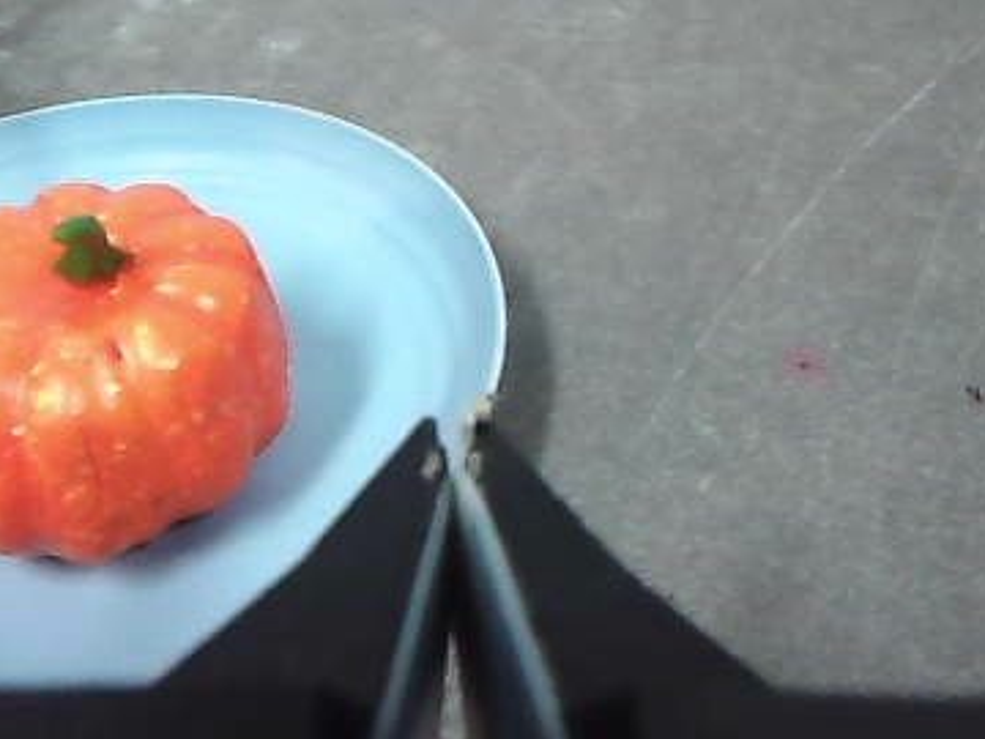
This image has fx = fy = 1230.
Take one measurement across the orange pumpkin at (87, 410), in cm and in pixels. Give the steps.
Real span ≈ 7.9 cm
Opposite edges: (87, 184), (87, 559)
Span in pixels = 559 − 184 = 375 px
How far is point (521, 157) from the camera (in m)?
0.364
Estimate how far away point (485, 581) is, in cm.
9.8
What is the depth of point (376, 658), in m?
0.082
